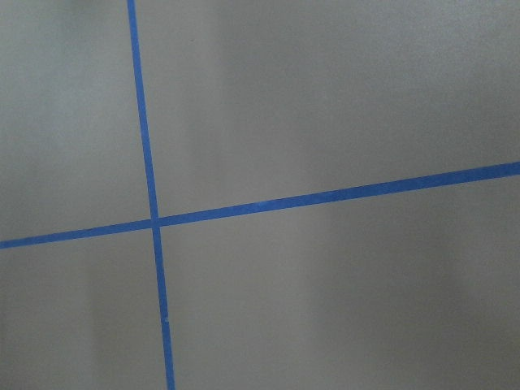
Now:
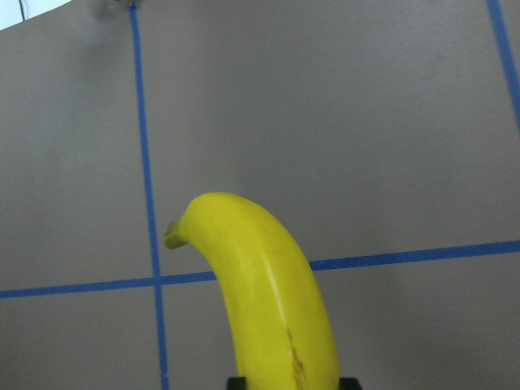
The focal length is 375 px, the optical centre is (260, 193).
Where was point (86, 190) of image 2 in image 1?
[80, 131]
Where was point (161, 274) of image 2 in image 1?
[160, 215]
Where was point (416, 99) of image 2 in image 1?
out of view
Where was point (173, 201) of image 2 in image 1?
[170, 137]
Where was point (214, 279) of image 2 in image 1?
[214, 218]
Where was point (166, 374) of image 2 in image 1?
[167, 319]
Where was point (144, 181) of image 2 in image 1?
[139, 117]
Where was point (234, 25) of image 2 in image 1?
out of view
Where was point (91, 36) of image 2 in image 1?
out of view
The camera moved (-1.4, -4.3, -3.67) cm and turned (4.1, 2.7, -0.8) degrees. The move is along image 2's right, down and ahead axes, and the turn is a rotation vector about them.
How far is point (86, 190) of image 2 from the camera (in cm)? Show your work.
Same point in image 1: (80, 131)
Lens distortion: small
Without the rotation = (80, 131) rotated by (-4.1, -2.7, 0.8) degrees = (60, 154)
Parallax in y = 154 − 190 = -36 px
Pixels from centre = 154 − 193 = -39 px
Depth = (focal length × move down − pixels from centre × move ahead) ÷ parallax = (375 × (-4.3) − (-39) × (-3.67)) ÷ (-36) = (-1612.5 − 143.13) ÷ (-36) = -1755.63 ÷ (-36) = 48.8 cm
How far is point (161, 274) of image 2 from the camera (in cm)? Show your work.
Same point in image 1: (160, 215)
Lens distortion: small
Without the rotation = (160, 215) rotated by (-4.1, -2.7, 0.8) degrees = (140, 241)
Parallax in y = 241 − 274 = -33 px
Pixels from centre = 241 − 193 = 48 px
Depth = (focal length × move down − pixels from centre × move ahead) ÷ parallax = (375 × (-4.3) − 48 × (-3.67)) ÷ (-33) = (-1612.5 − (-176.16)) ÷ (-33) = -1436.34 ÷ (-33) = 43.5 cm
